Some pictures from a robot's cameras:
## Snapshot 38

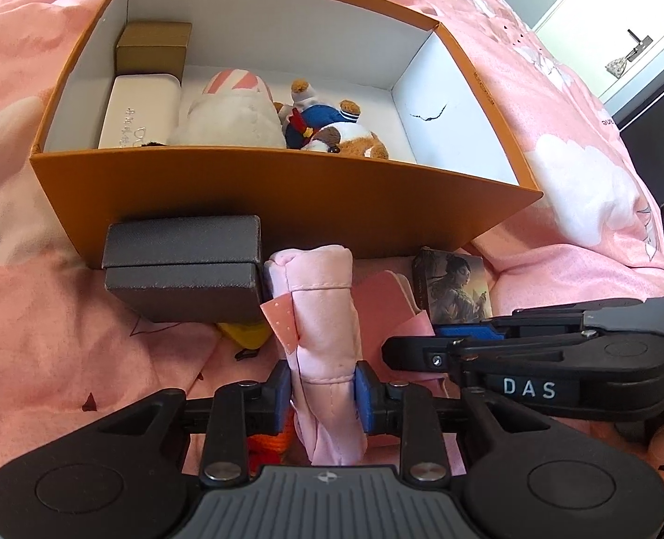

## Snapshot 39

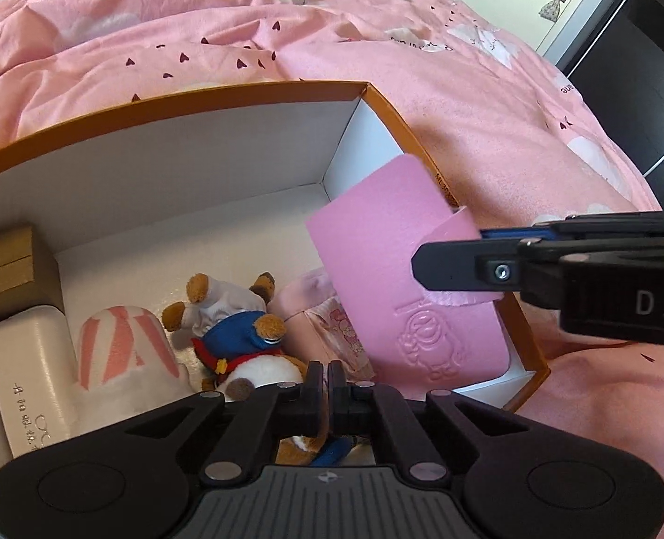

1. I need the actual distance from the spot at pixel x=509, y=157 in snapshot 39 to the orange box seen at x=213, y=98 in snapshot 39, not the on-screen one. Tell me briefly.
My estimate is 220 mm.
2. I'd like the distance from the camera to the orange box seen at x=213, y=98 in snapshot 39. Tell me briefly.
It's about 173 mm away.
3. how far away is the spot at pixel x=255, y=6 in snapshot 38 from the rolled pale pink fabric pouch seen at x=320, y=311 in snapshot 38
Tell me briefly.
That's roughly 275 mm.
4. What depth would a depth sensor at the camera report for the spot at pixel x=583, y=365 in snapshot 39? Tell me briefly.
Roughly 211 mm from the viewpoint.
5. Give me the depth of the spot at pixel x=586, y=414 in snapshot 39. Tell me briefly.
Roughly 200 mm from the viewpoint.
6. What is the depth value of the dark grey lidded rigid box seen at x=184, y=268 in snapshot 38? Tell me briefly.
That's 141 mm.
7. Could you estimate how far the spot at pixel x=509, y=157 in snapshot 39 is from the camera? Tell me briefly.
It's roughly 244 mm from the lens.
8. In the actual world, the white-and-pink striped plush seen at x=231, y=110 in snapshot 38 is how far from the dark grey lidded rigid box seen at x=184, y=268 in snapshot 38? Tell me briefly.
About 106 mm apart.
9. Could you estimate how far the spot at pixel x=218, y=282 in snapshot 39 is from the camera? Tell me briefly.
Looks like 188 mm.
